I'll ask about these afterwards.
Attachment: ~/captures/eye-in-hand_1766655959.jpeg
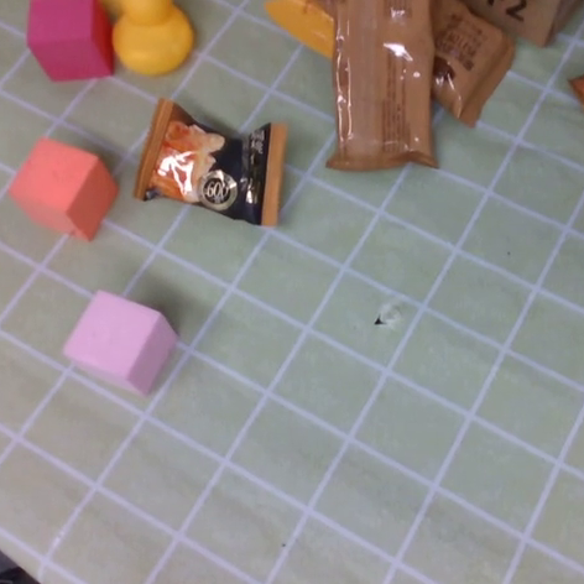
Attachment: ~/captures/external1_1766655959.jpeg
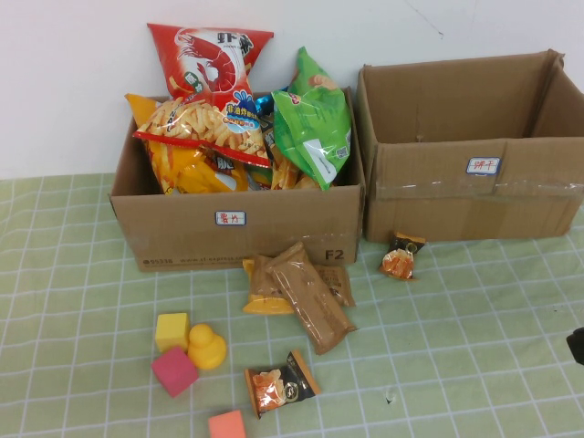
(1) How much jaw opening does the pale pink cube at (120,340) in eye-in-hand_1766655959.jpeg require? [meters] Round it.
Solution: 0.05 meters
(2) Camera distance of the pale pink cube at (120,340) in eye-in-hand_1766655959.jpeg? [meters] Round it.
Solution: 0.36 meters
